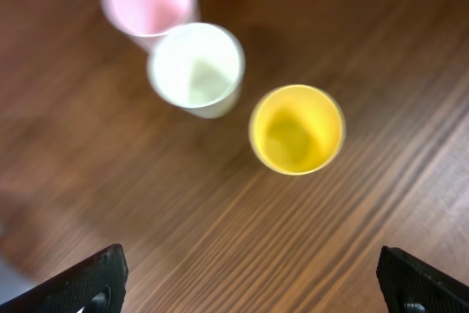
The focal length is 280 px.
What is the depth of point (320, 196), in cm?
31.1
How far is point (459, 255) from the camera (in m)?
0.304
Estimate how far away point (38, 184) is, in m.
0.314
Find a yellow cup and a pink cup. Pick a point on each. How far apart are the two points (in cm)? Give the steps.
Yellow cup: pixel (297, 121), depth ≈ 31.5 cm
Pink cup: pixel (144, 18), depth ≈ 30.2 cm
Difference across the image ≈ 19.9 cm
Depth difference = 31.5 - 30.2 = 1.3 cm
Total distance = √(difference across the image² + depth difference²) = √(19.9² + 1.3²) = 19.9 cm
